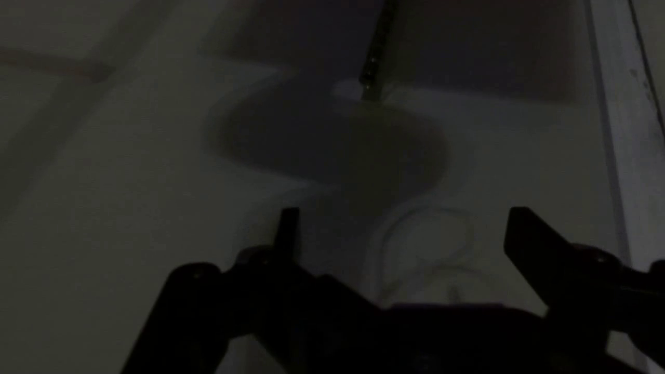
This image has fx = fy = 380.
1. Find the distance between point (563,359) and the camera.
Around 7.0 centimeters
